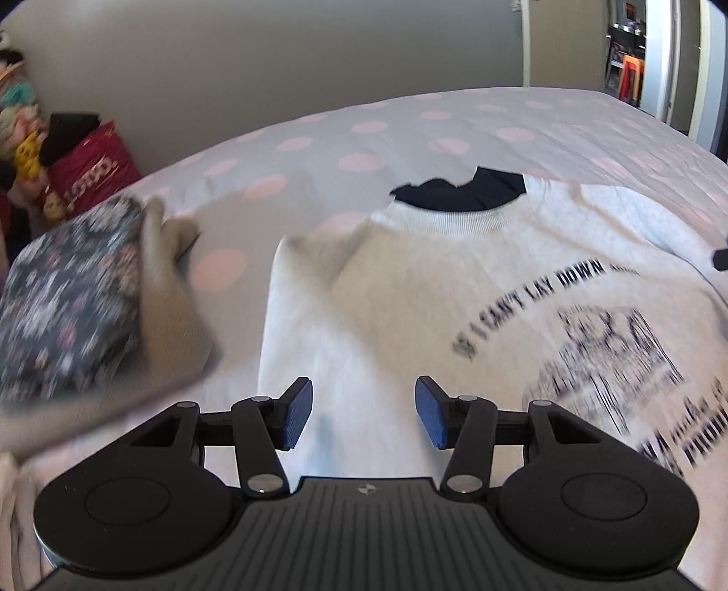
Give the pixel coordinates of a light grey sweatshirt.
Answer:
[455,295]

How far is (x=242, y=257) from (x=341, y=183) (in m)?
0.168

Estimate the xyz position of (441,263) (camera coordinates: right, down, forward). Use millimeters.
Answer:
(64, -34, 279)

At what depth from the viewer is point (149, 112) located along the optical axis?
1.083 m

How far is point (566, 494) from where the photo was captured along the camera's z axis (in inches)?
1.98

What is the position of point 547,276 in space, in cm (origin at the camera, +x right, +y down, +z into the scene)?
(15.3, -2.3, 25.5)

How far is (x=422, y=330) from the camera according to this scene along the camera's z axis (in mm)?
243

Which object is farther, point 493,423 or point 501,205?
point 501,205

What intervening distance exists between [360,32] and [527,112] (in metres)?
1.020

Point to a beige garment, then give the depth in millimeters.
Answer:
[173,282], 253 millimeters

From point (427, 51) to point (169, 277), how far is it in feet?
5.143

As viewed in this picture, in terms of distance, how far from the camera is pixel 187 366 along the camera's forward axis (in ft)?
0.764

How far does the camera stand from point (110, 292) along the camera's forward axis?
0.712ft

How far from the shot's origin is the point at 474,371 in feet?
0.717

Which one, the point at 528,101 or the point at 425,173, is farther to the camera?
the point at 528,101

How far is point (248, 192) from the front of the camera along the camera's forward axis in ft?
1.464

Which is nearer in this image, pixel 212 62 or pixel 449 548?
pixel 449 548

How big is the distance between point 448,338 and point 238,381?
159 millimetres

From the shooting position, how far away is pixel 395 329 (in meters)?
0.247

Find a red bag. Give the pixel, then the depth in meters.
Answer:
(91,172), 0.969 meters
